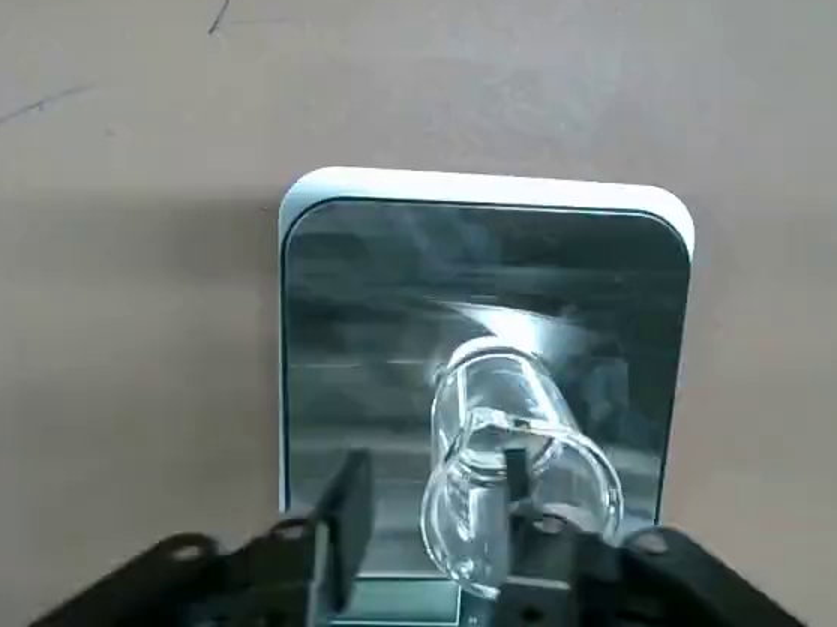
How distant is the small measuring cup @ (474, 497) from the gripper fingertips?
That's about 1.1 cm.
